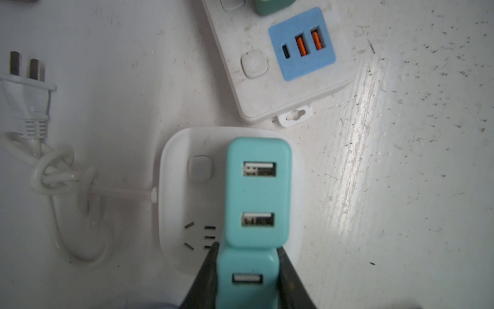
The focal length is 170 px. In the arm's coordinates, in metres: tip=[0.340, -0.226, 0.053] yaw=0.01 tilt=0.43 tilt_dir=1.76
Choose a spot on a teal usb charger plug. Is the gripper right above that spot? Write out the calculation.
Teal usb charger plug: at (256, 230)
Going straight down, the gripper lands at: (244, 251)
Error right in the picture ≈ 0.007 m
Error up in the picture ≈ 0.024 m
Picture right, in the arm's axes = (cos(yaw), sin(yaw)) = (cos(0.01), sin(0.01)) = (1.000, 0.010)
Picture up, in the arm's axes = (-sin(yaw), cos(yaw)) = (-0.010, 1.000)
Move = error right × picture right + error up × picture up = 0.007 × (1.000, 0.010) + 0.024 × (-0.010, 1.000) = (0.007, 0.024) m
Target = tip + move = (0.340, -0.226) + (0.007, 0.024) = (0.347, -0.202) m
Distance to move = √(0.007² + 0.024²) = 0.025 m
Lined up (within 0.02 m)? 0.025 ≥ 0.02, so no
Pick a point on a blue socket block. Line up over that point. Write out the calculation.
Blue socket block: at (297, 65)
Going straight down, the gripper lands at: (244, 251)
Error right in the picture ≈ 0.032 m
Error up in the picture ≈ 0.100 m
Picture right, in the arm's axes = (cos(yaw), sin(yaw)) = (cos(0.01), sin(0.01)) = (1.000, 0.010)
Picture up, in the arm's axes = (-sin(yaw), cos(yaw)) = (-0.010, 1.000)
Move = error right × picture right + error up × picture up = 0.032 × (1.000, 0.010) + 0.100 × (-0.010, 1.000) = (0.031, 0.100) m
Target = tip + move = (0.340, -0.226) + (0.031, 0.100) = (0.371, -0.126) m
Distance to move = √(0.031² + 0.100²) = 0.105 m
Lined up before moving (within 0.02 m)? 0.105 ≥ 0.02, so no
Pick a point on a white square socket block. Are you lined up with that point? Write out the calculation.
White square socket block: at (268, 97)
Going straight down, the gripper lands at: (244, 251)
Error right in the picture ≈ 0.014 m
Error up in the picture ≈ 0.082 m
Picture right, in the arm's axes = (cos(yaw), sin(yaw)) = (cos(0.01), sin(0.01)) = (1.000, 0.010)
Picture up, in the arm's axes = (-sin(yaw), cos(yaw)) = (-0.010, 1.000)
Move = error right × picture right + error up × picture up = 0.014 × (1.000, 0.010) + 0.082 × (-0.010, 1.000) = (0.013, 0.082) m
Target = tip + move = (0.340, -0.226) + (0.013, 0.082) = (0.353, -0.144) m
Distance to move = √(0.013² + 0.082²) = 0.083 m
Lined up (within 0.02 m)? 0.083 ≥ 0.02, so no
